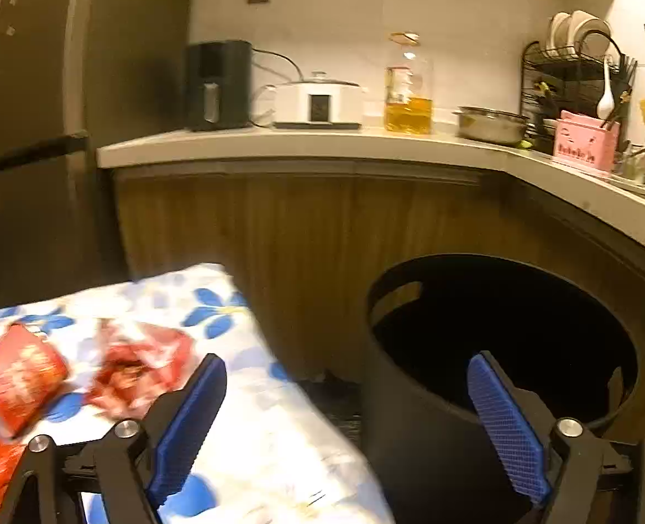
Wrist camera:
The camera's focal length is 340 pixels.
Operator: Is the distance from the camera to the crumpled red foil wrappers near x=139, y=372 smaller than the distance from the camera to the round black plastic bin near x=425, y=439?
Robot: Nope
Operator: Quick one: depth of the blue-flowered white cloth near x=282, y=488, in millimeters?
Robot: 182 mm
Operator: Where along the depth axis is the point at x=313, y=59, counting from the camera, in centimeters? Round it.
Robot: 109 cm
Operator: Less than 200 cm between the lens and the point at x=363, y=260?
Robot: Yep
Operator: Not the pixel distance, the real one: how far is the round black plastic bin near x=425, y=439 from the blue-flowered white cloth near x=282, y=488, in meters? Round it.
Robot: 0.10 m
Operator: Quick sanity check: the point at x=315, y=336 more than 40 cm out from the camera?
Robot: Yep
